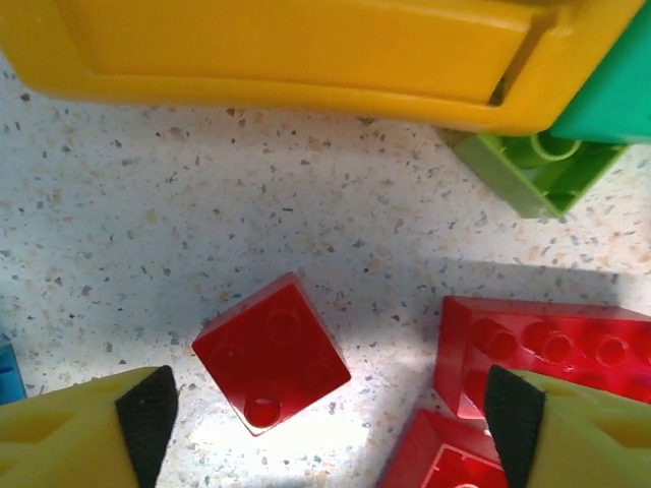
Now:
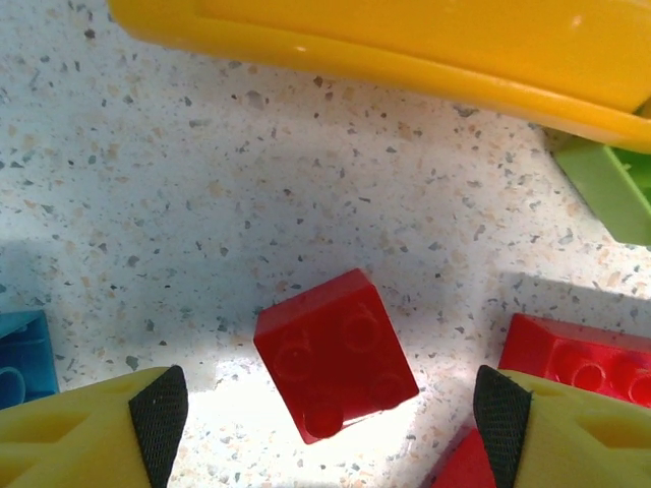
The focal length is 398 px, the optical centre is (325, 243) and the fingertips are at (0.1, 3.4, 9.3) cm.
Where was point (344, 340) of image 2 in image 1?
[269, 336]
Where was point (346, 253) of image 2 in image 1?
[278, 260]
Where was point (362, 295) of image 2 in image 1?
[282, 293]
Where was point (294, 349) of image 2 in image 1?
[226, 349]
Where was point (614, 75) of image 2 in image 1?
[457, 75]
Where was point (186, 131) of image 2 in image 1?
[120, 170]
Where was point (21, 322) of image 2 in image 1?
out of view
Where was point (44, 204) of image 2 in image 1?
[1, 250]
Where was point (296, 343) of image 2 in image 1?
[226, 343]
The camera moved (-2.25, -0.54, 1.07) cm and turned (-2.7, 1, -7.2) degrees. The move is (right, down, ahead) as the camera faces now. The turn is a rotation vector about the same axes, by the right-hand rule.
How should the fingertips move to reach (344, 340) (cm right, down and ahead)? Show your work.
Same point in image 1: (269, 336)
Lens distortion: small
Without the rotation = (269, 336) rotated by (2.7, -1, 7.2) degrees = (252, 309)
Shift in x = 252 - 344 = -92 px
Pixels from centre = 252 - 325 = -73 px
Depth = (focal length · move right - pixels from centre · move ahead) / shift = (398 · (-2.25) - (-73) · 1.07) / (-92) = (-895.5 - (-78.11)) / (-92) = -817.39 / (-92) = 8.9 cm
Right of the camera = (x - centre x) · depth / focal length = (344 - 325) · 8.9 / 398 = 0.4 cm
Down from the camera = (y - centre y) · depth / focal length = (340 - 243) · 8.9 / 398 = 2.2 cm
From the fingertips = (right, down, depth) - fingertips = (0.4, 2.2, 8.9) - (0.1, 3.4, 9.3) = (0.3, -1.2, -0.4) cm
Between the fingers? maybe
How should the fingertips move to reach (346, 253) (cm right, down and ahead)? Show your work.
Same point in image 1: (278, 260)
Lens distortion: small
Without the rotation = (278, 260) rotated by (2.7, -1, 7.2) degrees = (270, 235)
Shift in x = 270 - 346 = -76 px
Pixels from centre = 270 - 325 = -55 px
Depth = (focal length · move right - pixels from centre · move ahead) / shift = (398 · (-2.25) - (-55) · 1.07) / (-76) = (-895.5 - (-58.85)) / (-76) = -836.65 / (-76) = 11.0 cm
Right of the camera = (x - centre x) · depth / focal length = (346 - 325) · 11.0 / 398 = 0.6 cm
Down from the camera = (y - centre y) · depth / focal length = (253 - 243) · 11.0 / 398 = 0.3 cm
From the fingertips = (right, down, depth) - fingertips = (0.6, 0.3, 11.0) - (0.1, 3.4, 9.3) = (0.5, -3.1, 1.7) cm
Between the fingers? no
